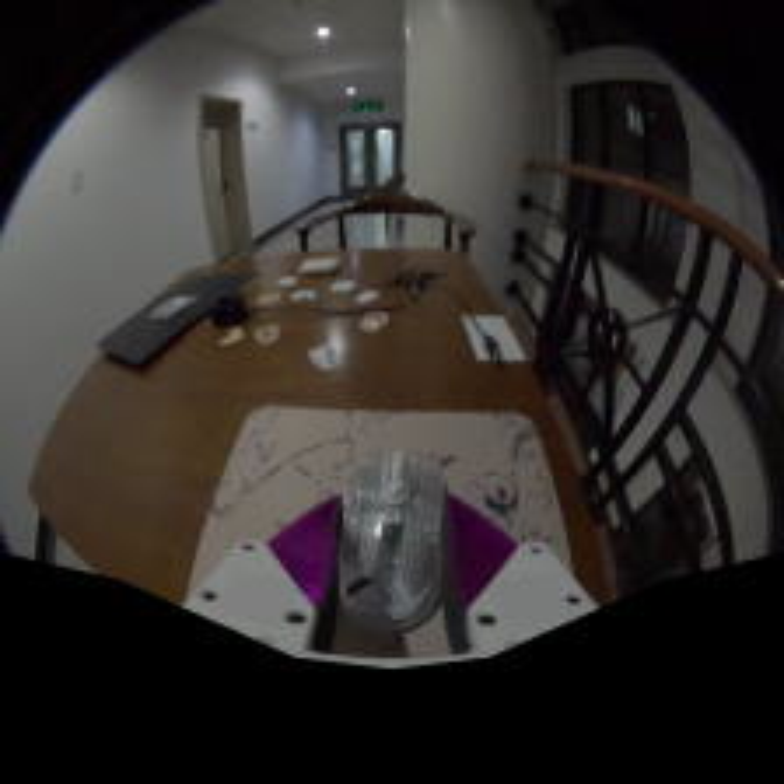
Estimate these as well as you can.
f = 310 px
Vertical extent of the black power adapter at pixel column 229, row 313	3.0 cm
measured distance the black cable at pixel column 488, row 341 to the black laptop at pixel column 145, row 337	52.0 cm
